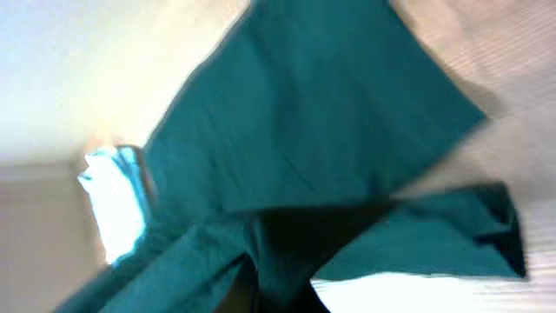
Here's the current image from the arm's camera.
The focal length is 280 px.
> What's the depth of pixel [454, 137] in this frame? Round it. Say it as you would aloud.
twenty-four centimetres
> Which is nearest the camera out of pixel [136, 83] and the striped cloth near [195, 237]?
not found
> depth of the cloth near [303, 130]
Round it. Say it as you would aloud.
thirty-four centimetres
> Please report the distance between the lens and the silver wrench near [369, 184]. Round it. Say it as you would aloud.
silver wrench not visible
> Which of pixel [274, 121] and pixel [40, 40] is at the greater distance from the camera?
pixel [40, 40]
